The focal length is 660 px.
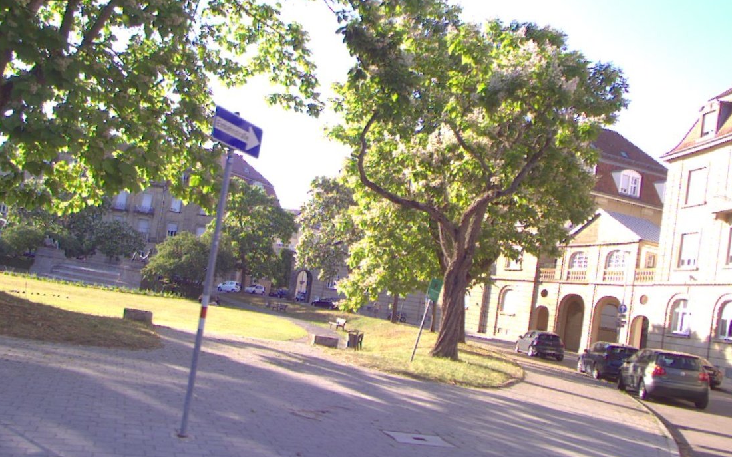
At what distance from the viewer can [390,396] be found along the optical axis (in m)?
10.2

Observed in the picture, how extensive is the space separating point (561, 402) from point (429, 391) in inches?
144

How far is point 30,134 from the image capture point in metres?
11.5

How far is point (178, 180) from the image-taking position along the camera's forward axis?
19.2 metres

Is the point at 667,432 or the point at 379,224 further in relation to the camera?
the point at 379,224

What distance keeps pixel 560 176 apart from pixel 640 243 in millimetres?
25633

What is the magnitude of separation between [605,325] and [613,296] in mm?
13196

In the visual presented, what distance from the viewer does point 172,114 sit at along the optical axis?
19063 mm

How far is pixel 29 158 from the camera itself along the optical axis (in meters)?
15.7

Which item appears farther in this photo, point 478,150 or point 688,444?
point 478,150

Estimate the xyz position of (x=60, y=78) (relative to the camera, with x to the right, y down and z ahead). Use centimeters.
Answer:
(-546, -257, 1156)

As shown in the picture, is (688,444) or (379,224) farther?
(379,224)

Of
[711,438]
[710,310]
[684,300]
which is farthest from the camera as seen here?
[684,300]

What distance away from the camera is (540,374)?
20212mm

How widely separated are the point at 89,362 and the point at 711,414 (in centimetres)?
1621

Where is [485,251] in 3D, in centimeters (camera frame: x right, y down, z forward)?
(453, 90, 2561)

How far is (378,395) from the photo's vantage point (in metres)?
10.0

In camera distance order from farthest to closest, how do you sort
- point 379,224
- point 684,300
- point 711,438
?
point 684,300 → point 379,224 → point 711,438

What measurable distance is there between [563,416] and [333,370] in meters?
4.13

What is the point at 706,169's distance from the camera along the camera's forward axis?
4353cm

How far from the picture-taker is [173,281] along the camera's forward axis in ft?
216

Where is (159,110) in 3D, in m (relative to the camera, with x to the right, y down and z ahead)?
(-5.25, -2.88, 16.51)

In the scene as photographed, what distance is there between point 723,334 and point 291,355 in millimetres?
34807
